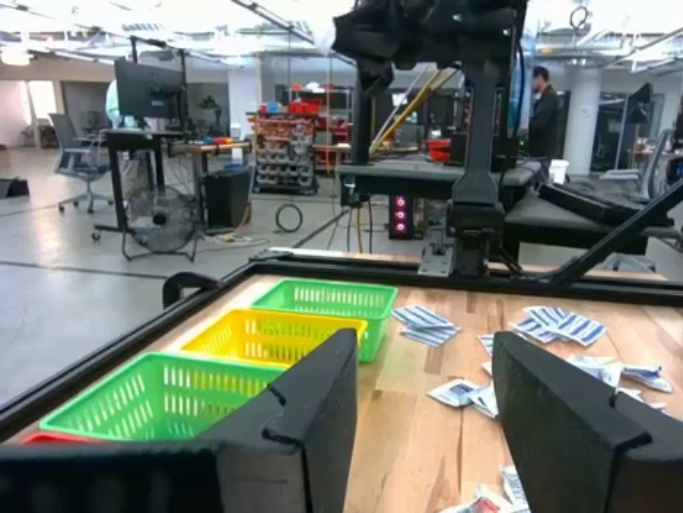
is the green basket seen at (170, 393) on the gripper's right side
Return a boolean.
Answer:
False
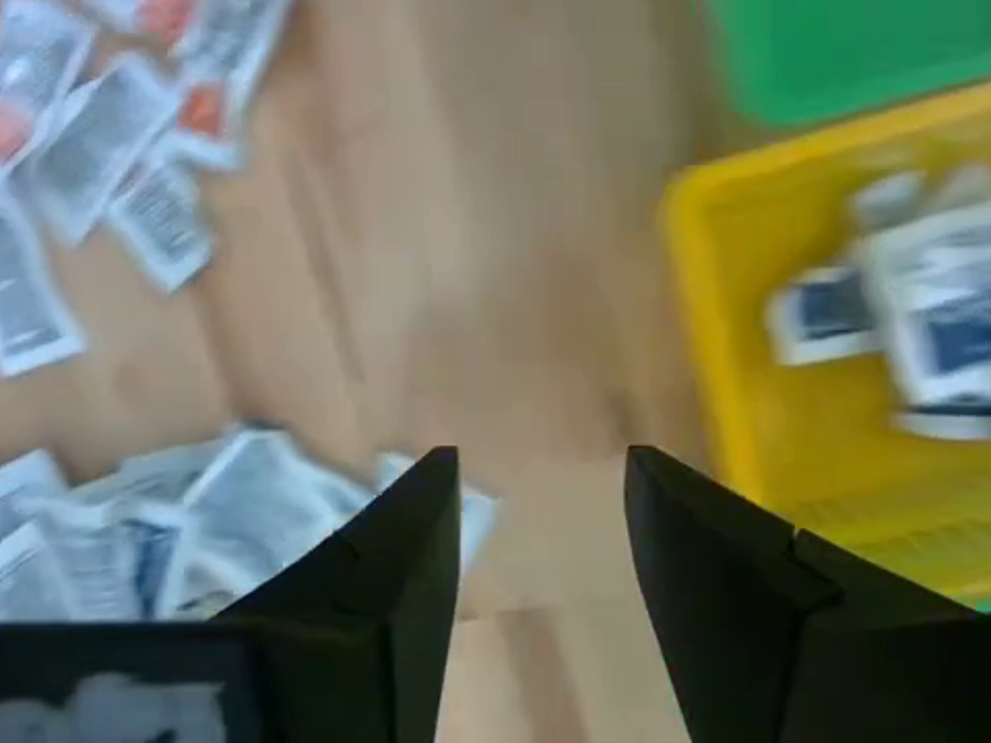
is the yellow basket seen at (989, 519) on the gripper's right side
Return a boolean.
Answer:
True
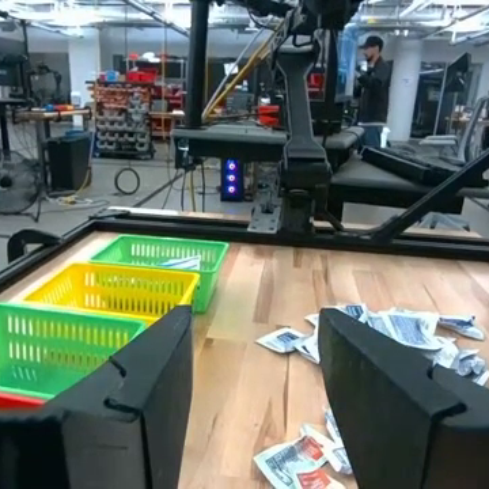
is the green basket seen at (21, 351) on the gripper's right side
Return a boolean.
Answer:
False
